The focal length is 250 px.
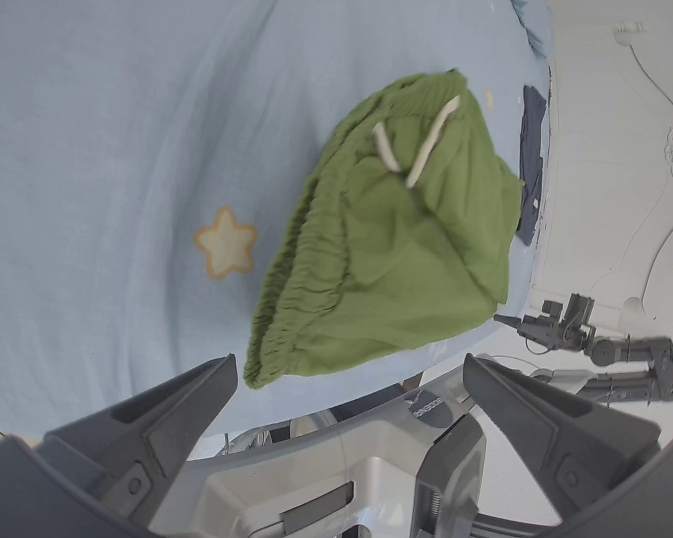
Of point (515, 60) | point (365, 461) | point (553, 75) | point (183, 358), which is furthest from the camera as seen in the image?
point (553, 75)

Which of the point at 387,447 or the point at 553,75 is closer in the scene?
the point at 387,447

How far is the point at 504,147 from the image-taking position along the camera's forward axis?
35.9 cm

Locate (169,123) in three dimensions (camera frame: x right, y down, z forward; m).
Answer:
(-0.079, -0.065, 0.090)

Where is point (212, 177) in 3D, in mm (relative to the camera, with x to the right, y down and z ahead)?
(-63, -45, 111)

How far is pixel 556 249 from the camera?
0.735 metres

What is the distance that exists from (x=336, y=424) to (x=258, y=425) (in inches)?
4.68

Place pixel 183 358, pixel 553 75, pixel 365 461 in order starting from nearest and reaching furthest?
pixel 183 358 → pixel 365 461 → pixel 553 75

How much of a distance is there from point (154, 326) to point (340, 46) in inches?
8.06

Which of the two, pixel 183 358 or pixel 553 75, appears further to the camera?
pixel 553 75

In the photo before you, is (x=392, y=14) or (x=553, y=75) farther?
(x=553, y=75)

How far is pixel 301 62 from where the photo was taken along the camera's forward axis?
11.8 cm

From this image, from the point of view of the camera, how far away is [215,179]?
0.113 metres

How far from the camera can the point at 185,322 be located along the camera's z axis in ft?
0.397

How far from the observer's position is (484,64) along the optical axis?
0.862 feet

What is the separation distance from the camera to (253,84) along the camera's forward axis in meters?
0.108

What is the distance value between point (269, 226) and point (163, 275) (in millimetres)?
63

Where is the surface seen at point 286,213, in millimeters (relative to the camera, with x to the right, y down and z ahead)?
(-30, -32, 143)

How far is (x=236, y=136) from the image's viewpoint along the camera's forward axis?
11.2 cm

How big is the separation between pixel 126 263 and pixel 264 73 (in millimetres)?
121

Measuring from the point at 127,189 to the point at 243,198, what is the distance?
0.058 meters

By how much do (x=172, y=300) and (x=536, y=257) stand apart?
1098mm

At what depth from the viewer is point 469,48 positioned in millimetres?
226
